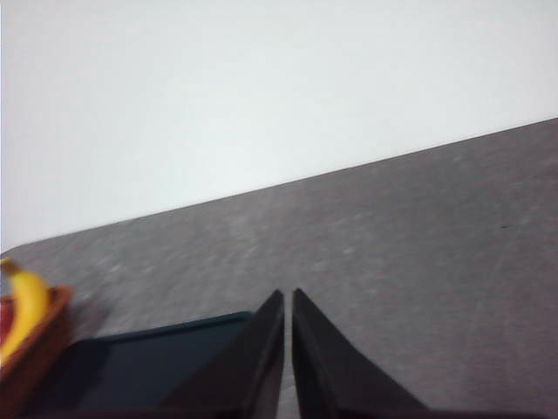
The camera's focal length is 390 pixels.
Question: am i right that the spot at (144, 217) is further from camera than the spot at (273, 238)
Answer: Yep

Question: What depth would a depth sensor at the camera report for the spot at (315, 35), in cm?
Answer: 63.7cm

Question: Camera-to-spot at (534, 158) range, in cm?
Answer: 56.9cm

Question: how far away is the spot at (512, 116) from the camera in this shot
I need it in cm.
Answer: 66.1cm

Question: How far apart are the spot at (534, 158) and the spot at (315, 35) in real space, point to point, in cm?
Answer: 38.0cm

